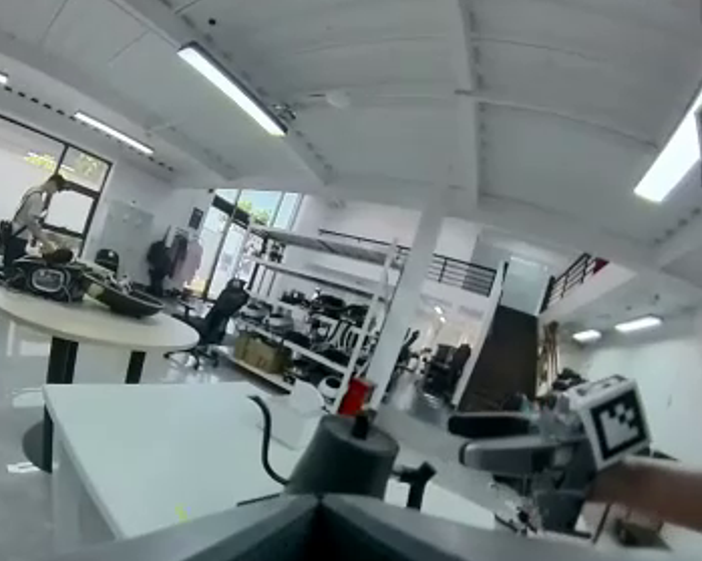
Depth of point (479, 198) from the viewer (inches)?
129.5 inches from the camera.
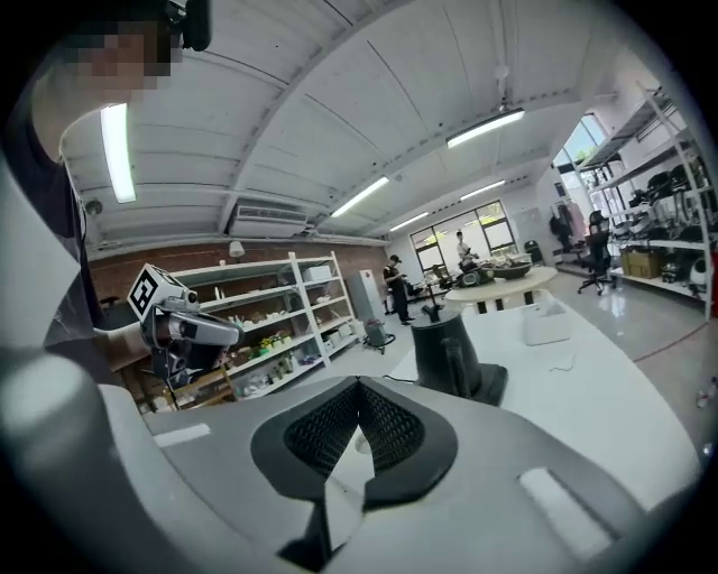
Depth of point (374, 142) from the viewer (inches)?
71.3 inches from the camera.
